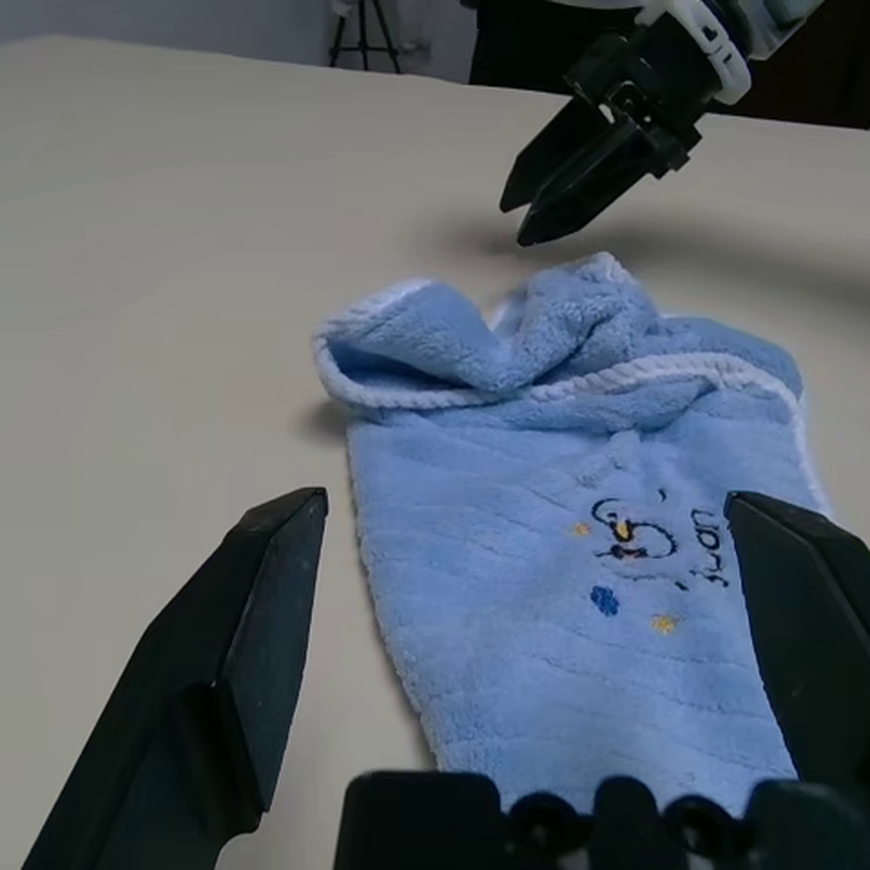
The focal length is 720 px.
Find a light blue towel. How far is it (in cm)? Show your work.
Position in the image: (550, 457)
Edge pixels: (371, 587), (821, 497)
Size in the image = √((821 - 371)² + (587 - 497)²) = 459 px
Real size ≈ 16.8 cm
Distance from the camera = focal length · real size / size in the image = 720 · 16.8 / 459 = 26.4 cm
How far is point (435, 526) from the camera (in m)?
0.252
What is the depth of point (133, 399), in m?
0.315
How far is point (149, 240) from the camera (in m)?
0.442
